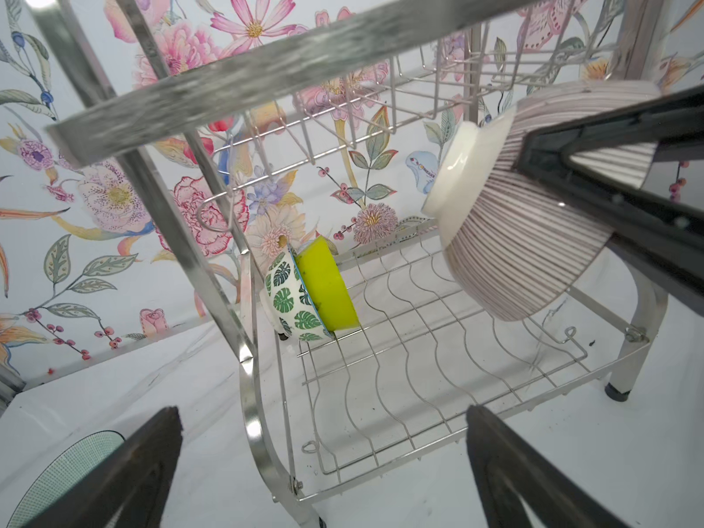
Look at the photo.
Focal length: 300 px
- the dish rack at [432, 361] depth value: 37.4 centimetres
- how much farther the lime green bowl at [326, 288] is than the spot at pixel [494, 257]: 17.1 centimetres
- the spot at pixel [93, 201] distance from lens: 40.9 centimetres
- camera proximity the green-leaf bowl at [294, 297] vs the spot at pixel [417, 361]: the green-leaf bowl at [294, 297]
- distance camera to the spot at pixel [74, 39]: 11.1 centimetres
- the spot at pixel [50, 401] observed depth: 43.5 centimetres
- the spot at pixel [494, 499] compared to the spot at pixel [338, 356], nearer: the spot at pixel [494, 499]
